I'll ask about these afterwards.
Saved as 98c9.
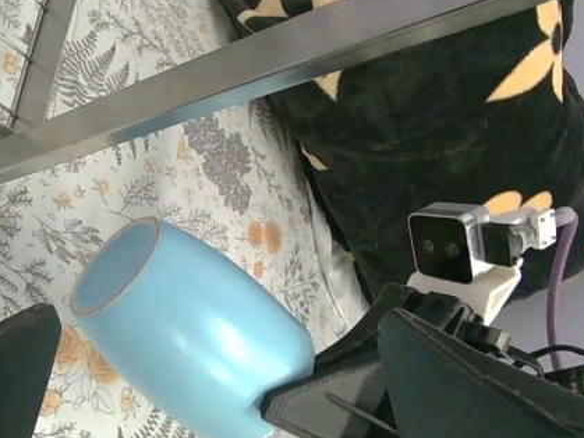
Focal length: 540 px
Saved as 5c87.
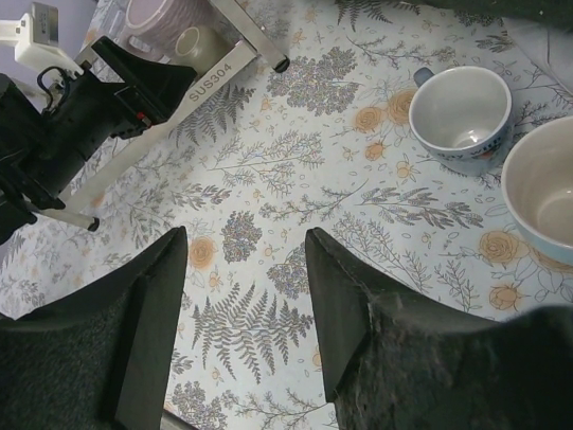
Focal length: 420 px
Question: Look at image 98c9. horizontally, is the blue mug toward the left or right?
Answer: left

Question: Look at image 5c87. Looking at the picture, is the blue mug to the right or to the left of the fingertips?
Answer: right

